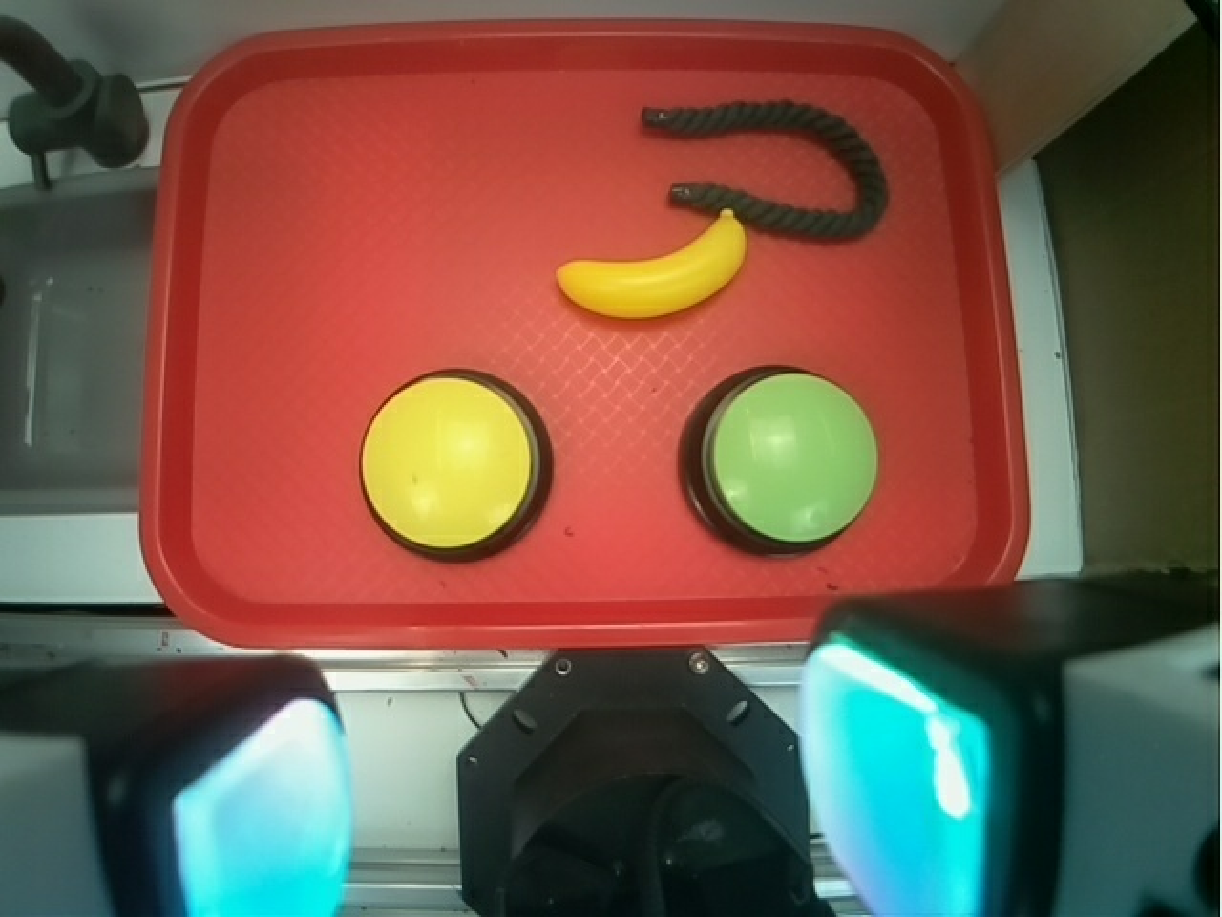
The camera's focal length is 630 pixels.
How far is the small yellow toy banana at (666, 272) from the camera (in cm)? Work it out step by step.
Actual size ≈ 8.5 cm
Opposite edges: (576, 303), (746, 246)
Size in pixels = √((746 − 576)² + (303 − 246)²) = 179 px
Distance from the camera = focal length × actual size / size in pixels = 630 × 8.5 / 179 = 29.9 cm
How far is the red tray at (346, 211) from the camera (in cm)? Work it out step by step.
Actual size ≈ 41.4 cm
Opposite edges: (149, 336), (1012, 336)
Size in pixels = 1012 − 149 = 863 px
Distance from the camera = focal length × actual size / size in pixels = 630 × 41.4 / 863 = 30.2 cm
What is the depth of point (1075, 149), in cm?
29.5
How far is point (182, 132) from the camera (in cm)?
30.0
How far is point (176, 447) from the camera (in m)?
0.289
